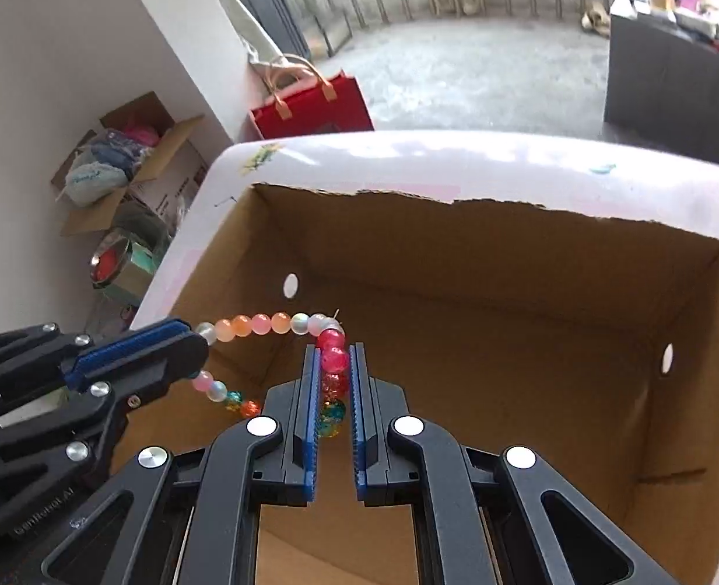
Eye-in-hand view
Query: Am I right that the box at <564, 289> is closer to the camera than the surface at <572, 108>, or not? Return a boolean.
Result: true
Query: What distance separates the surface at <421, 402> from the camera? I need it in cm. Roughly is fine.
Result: about 22cm
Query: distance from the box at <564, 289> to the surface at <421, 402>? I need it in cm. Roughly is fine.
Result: about 11cm
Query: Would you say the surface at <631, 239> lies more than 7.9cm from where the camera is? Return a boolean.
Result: true
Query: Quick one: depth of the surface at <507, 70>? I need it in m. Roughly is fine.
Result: about 1.15m
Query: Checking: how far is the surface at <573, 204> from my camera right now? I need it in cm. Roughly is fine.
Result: about 26cm
